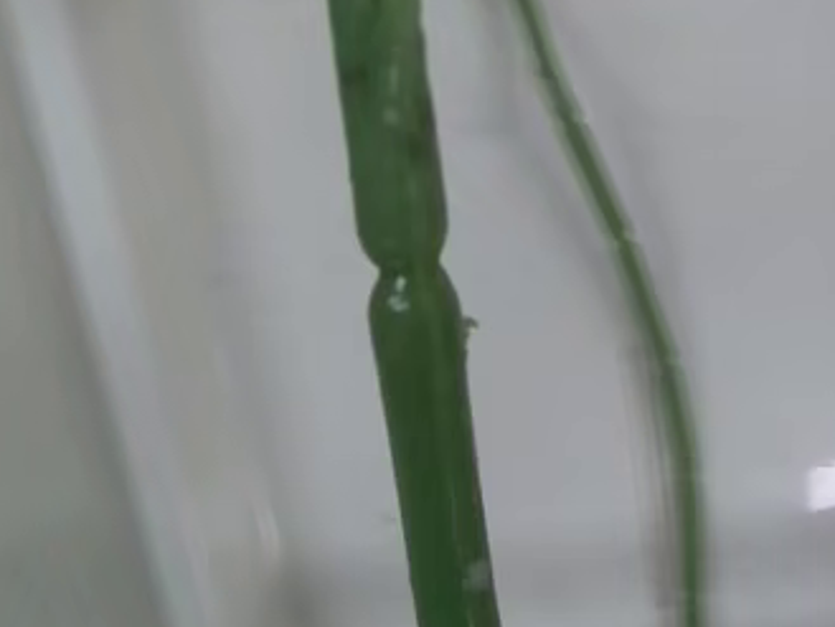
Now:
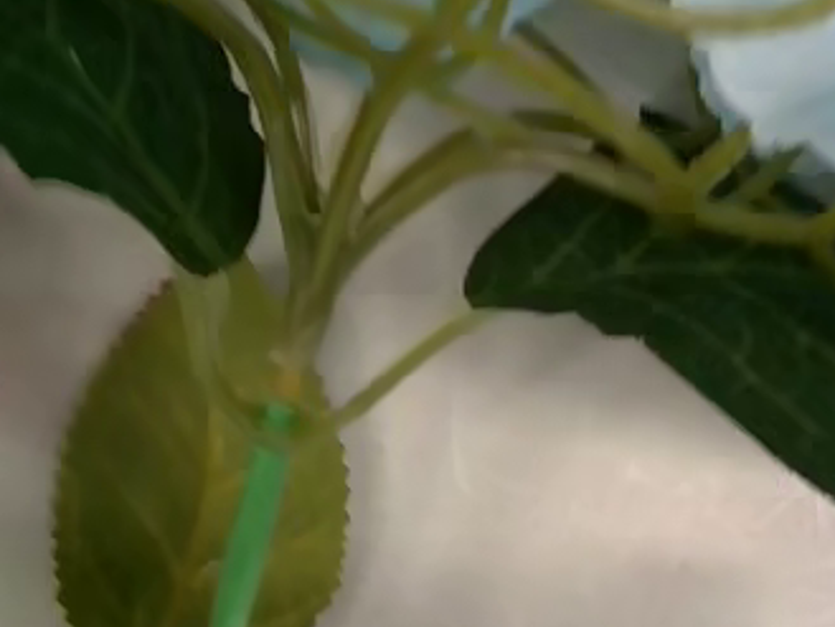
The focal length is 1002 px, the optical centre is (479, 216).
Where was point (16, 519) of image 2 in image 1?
out of view
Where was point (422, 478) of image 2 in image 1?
out of view
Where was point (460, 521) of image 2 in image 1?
out of view
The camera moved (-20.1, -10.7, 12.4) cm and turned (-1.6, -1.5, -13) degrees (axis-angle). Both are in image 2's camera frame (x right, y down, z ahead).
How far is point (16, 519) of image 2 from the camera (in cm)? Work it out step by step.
Match in image 1: out of view, so can't triangulate
Depth by eye ~ 14.6 cm
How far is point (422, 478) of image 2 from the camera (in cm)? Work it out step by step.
Match in image 1: out of view, so can't triangulate
Depth by eye ~ 13.5 cm
